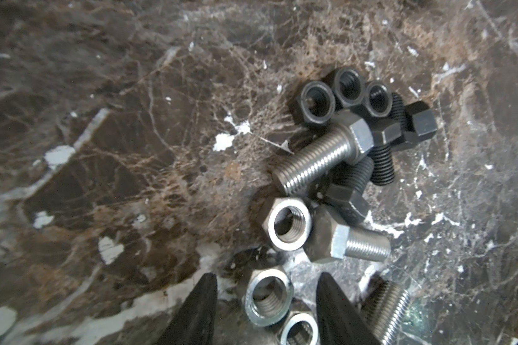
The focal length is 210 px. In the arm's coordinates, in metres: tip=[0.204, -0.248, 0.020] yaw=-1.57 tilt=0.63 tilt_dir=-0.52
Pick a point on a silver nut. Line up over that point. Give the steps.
Silver nut: at (268, 296)
Where the gripper would land: (264, 287)
Offset right in the picture ≈ 0.006 m
Offset up in the picture ≈ -0.010 m
Picture right, in the arm's axes = (cos(yaw), sin(yaw)) = (cos(-1.57), sin(-1.57)) = (0.001, -1.000)
Picture up, in the arm's axes = (-sin(yaw), cos(yaw)) = (1.000, 0.001)
Move = offset right × picture right + offset up × picture up = 0.006 × (0.001, -1.000) + (-0.010) × (1.000, 0.001) = (-0.010, -0.006) m
Target = tip + move = (0.204, -0.248) + (-0.010, -0.006) = (0.194, -0.254) m
Distance to move = √((-0.010)² + (-0.006)²) = 0.012 m
Already lined up (within 0.02 m)? 0.012 < 0.02, so yes
